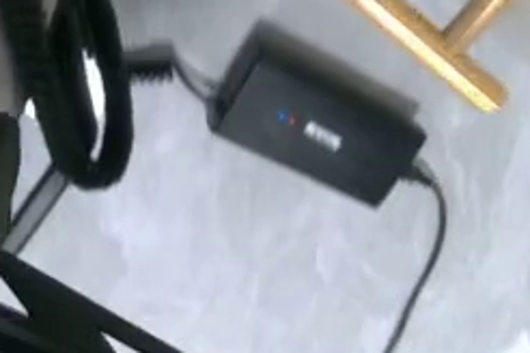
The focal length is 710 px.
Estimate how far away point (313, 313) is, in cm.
97.6
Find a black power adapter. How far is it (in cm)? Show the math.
Position in the image: (296, 110)
Edges: (227, 71), (412, 164)
Size in pixels = √((412 - 227)² + (164 - 71)²) = 207 px
Physical size ≈ 24.7 cm
Distance from the camera = focal length × physical size / size in pixels = 710 × 24.7 / 207 = 84.7 cm
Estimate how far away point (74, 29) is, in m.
0.478
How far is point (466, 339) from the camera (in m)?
1.018
